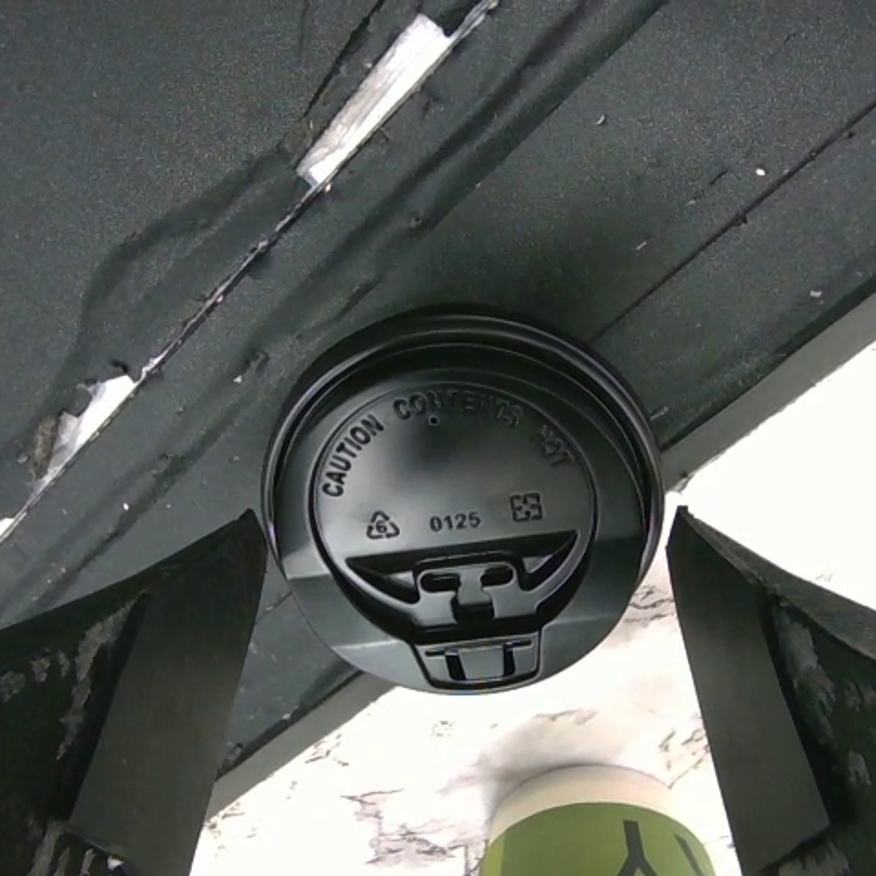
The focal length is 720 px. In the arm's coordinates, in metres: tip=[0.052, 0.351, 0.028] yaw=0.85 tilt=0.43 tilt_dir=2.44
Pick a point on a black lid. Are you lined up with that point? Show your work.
Black lid: pixel (464, 482)
Spot straight below the gripper: (463, 530)
Error right in the image ≈ 0.001 m
Error up in the image ≈ 0.011 m
Image right, in the arm's axes = (cos(yaw), sin(yaw)) = (cos(0.85), sin(0.85)) = (0.660, 0.751)
Image up, in the arm's axes = (-sin(yaw), cos(yaw)) = (-0.751, 0.660)
Move = error right × image right + error up × image up = 0.001 × (0.660, 0.751) + 0.011 × (-0.751, 0.660) = (-0.008, 0.008) m
New position = tip + move = (0.052, 0.351) + (-0.008, 0.008) = (0.044, 0.359) m
Distance to move = √((-0.008)² + 0.008²) = 0.011 m
Lined up (within 0.02 m)? 0.011 < 0.02, so yes
